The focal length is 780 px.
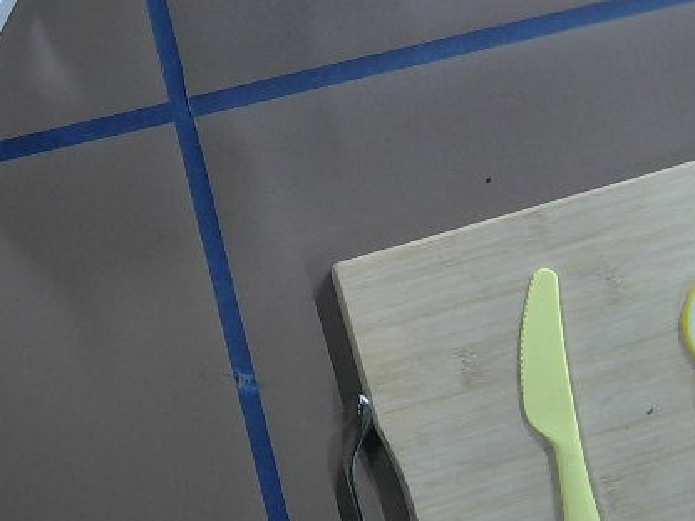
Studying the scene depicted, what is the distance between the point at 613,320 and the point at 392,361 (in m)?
0.105

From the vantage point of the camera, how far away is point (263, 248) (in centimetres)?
37.3

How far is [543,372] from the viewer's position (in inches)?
14.59

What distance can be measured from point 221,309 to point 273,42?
13.1 cm

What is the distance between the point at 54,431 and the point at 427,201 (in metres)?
0.210

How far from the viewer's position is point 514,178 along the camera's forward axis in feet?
1.273

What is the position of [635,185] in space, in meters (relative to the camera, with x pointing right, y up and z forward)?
(0.134, 0.035, 0.381)

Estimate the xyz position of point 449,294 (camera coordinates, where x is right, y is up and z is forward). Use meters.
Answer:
(0.047, -0.016, 0.369)

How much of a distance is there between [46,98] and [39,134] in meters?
0.018

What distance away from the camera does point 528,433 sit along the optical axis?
370 millimetres

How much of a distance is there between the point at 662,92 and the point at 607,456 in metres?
0.178

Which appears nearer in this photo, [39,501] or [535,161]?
[39,501]

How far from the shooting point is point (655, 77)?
0.398 meters

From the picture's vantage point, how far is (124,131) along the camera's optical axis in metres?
0.369

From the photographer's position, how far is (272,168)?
376 mm

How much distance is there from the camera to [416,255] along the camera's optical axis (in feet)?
1.210

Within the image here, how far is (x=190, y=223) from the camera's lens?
1.214ft

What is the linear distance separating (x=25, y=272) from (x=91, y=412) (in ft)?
0.243

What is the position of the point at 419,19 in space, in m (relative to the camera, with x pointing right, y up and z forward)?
(0.034, 0.116, 0.388)
